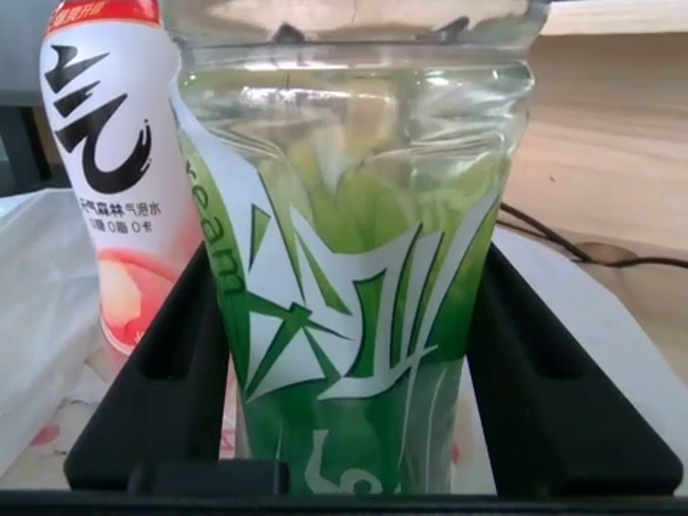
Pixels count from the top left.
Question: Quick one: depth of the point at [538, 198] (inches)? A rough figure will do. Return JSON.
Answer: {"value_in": 17}

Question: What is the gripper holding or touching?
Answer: A green and clear package is between its fingers and appears to be held.

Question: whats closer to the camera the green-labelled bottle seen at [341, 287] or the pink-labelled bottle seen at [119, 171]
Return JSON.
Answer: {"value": "green-labelled bottle"}

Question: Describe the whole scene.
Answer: A clear and green package with large white lettering fills the middle of the view, between two black gripper fingers. A white and pink drink bottle with a large black character stands behind it on the left, near some white plastic. Light wood and a thin dark cable are visible on the right.

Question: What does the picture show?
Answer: It shows a close-up of a green and clear package between black gripper fingers, with a white and pink bottle behind it.

